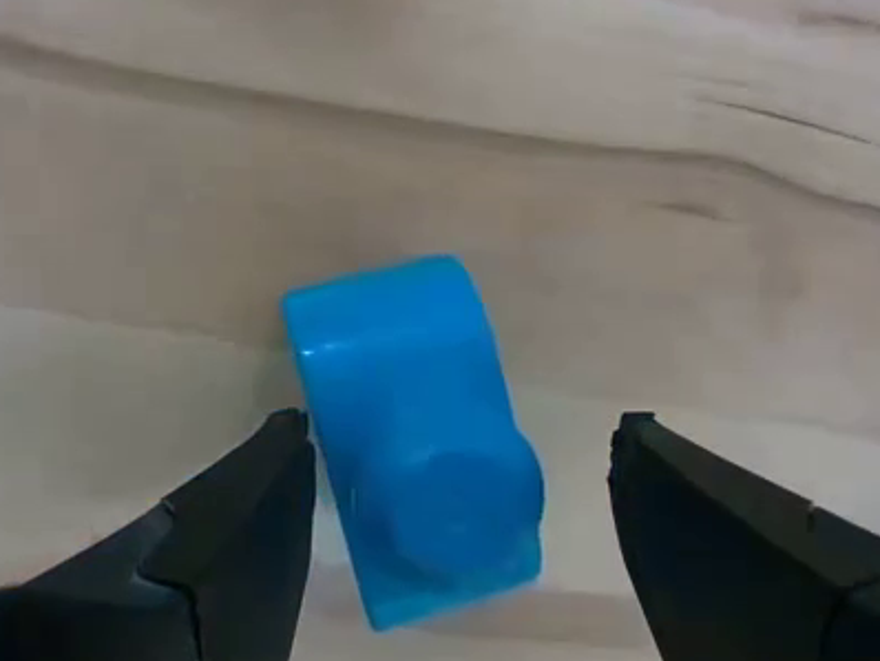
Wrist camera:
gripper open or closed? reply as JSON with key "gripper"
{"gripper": "open"}
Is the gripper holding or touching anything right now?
It doesn't look to be gripping anything, though the left finger is right beside or against a blue plastic object.
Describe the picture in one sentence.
A glossy blue plastic piece with a rounded bulge near one end lies on a pale wood-grain surface between two black gripper fingers.
How far apart sideways are the gripper tips and the small blue block at (416, 445), and in what direction?
0.3 in left
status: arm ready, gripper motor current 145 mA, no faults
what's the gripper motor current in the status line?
145 mA
